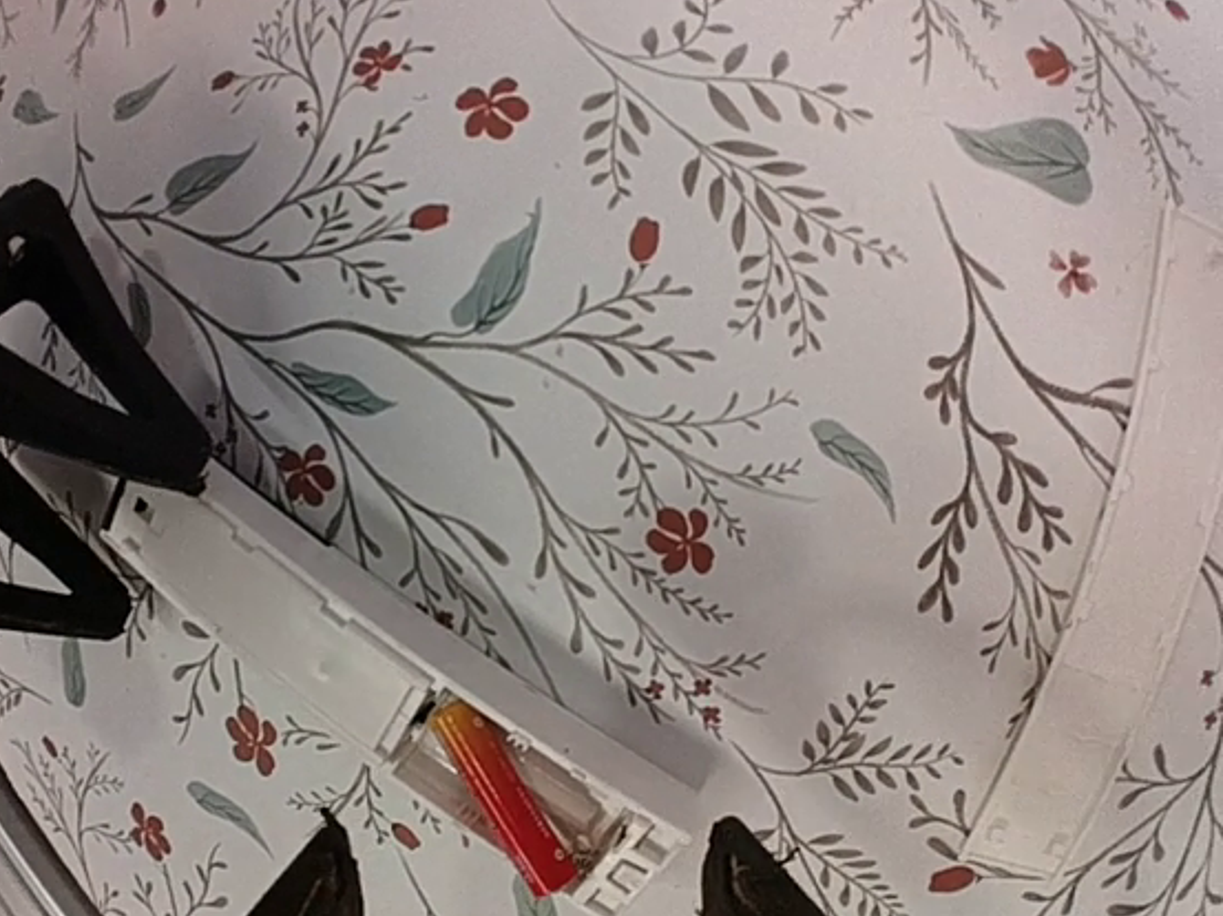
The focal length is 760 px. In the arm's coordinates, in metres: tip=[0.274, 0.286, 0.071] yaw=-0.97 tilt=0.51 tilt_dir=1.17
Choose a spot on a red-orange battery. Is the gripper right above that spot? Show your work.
Red-orange battery: pixel (467, 735)
Spot straight below the gripper: (605, 725)
Error right in the image ≈ -0.025 m
Error up in the image ≈ 0.000 m
Image right, in the arm's axes = (cos(yaw), sin(yaw)) = (cos(-0.97), sin(-0.97)) = (0.565, -0.825)
Image up, in the arm's axes = (-sin(yaw), cos(yaw)) = (0.825, 0.565)
Move = error right × image right + error up × image up = -0.025 × (0.565, -0.825) + 0.000 × (0.825, 0.565) = (-0.014, 0.021) m
Target = tip + move = (0.274, 0.286) + (-0.014, 0.021) = (0.260, 0.307) m
Length of the move = √((-0.014)² + 0.021²) = 0.025 m
Lined up (within 0.02 m)? 0.025 ≥ 0.02, so no
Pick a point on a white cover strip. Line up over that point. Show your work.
White cover strip: pixel (1162, 507)
Spot straight below the gripper: (605, 725)
Error right in the image ≈ 0.121 m
Error up in the image ≈ 0.041 m
Image right, in the arm's axes = (cos(yaw), sin(yaw)) = (cos(-0.97), sin(-0.97)) = (0.565, -0.825)
Image up, in the arm's axes = (-sin(yaw), cos(yaw)) = (0.825, 0.565)
Move = error right × image right + error up × image up = 0.121 × (0.565, -0.825) + 0.041 × (0.825, 0.565) = (0.102, -0.077) m
Target = tip + move = (0.274, 0.286) + (0.102, -0.077) = (0.376, 0.209) m
Length of the move = √(0.102² + (-0.077)²) = 0.128 m
Lined up to begin with (within 0.02 m)? 0.128 ≥ 0.02, so no
